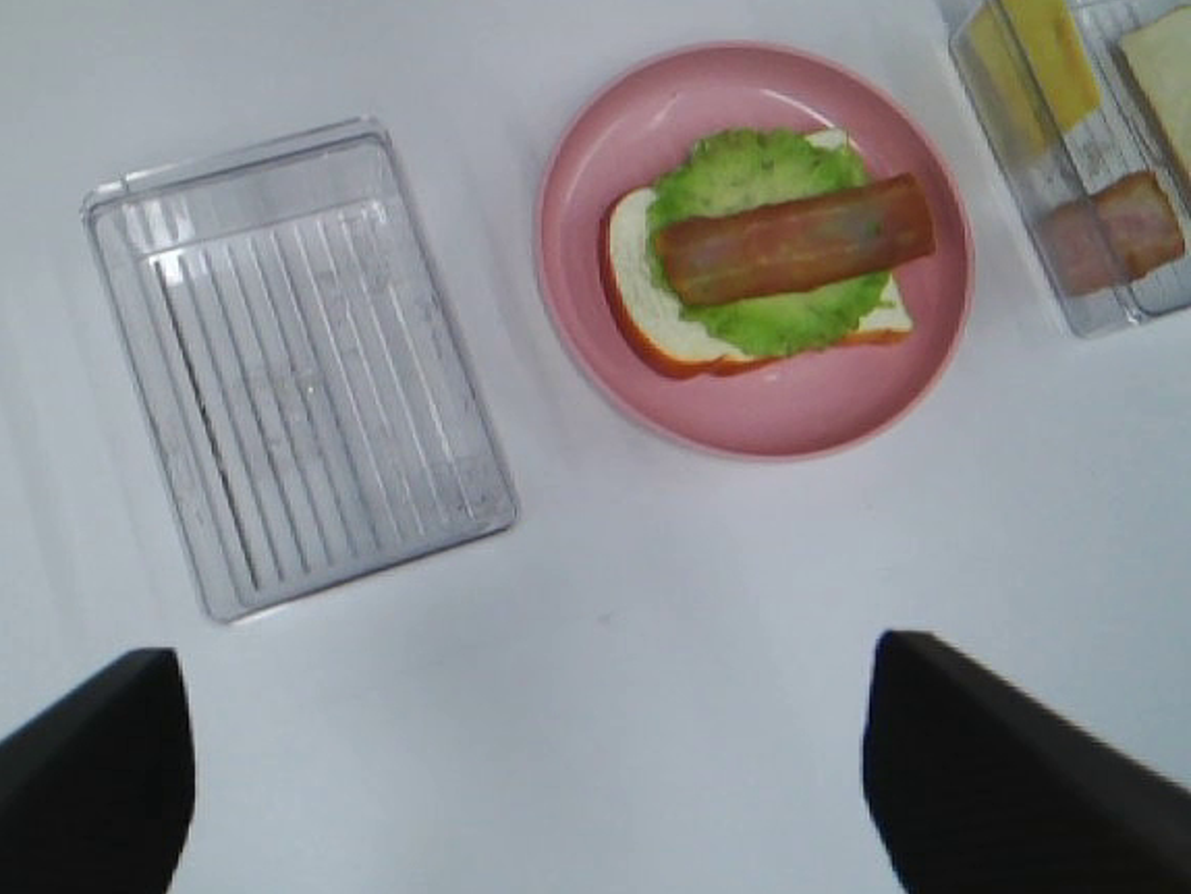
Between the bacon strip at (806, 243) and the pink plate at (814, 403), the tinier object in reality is the bacon strip.
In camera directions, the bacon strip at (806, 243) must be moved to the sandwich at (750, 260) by 0.026 meters left, 0.008 meters down and 0.002 meters back.
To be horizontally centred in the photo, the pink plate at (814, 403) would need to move left.
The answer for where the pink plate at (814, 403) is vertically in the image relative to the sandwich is down.
